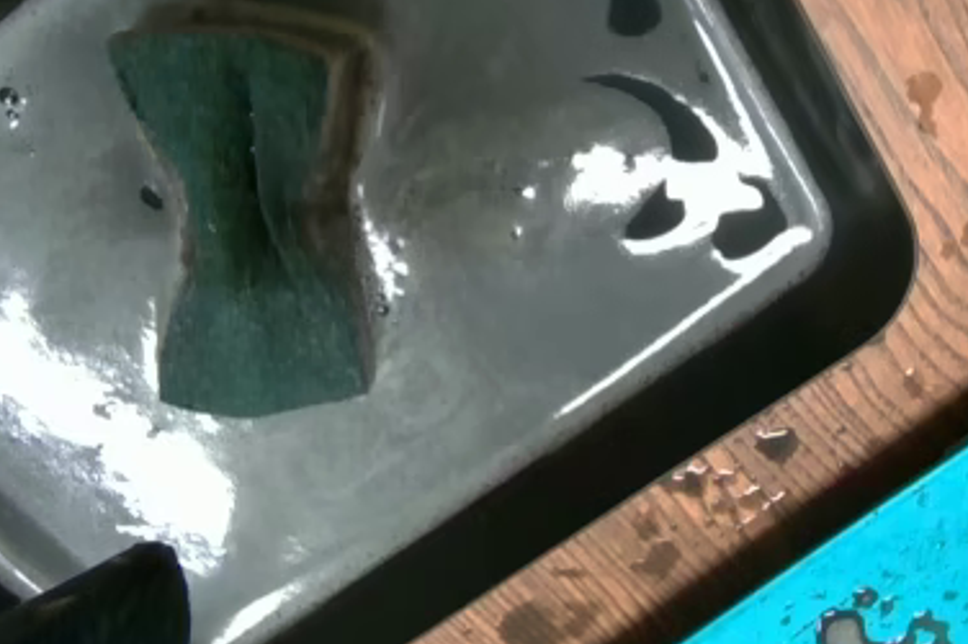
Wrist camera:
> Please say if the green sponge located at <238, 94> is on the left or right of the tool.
left
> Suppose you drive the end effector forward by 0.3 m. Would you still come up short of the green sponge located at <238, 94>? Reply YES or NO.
NO
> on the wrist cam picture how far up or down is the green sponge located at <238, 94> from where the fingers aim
up by 0.032 m
